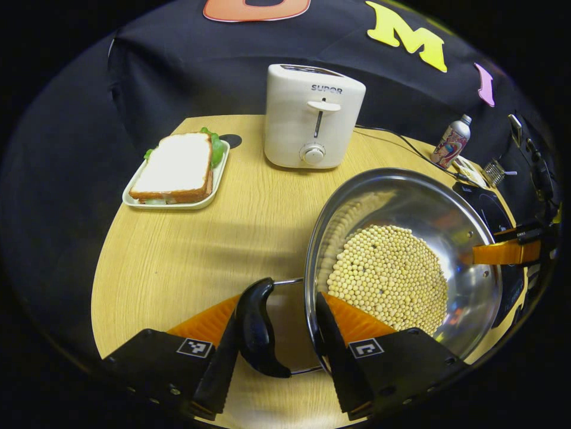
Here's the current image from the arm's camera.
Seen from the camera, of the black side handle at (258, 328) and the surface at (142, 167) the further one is the surface at (142, 167).
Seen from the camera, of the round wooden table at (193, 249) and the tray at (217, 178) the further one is the tray.
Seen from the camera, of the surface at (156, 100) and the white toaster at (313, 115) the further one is the surface at (156, 100).
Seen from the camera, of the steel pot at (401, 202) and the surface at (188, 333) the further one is the steel pot at (401, 202).
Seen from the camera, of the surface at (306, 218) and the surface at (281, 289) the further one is the surface at (306, 218).
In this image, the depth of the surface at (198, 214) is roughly 0.20 m.
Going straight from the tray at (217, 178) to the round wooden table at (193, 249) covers 0.10 m.
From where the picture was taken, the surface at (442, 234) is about 0.19 m away.
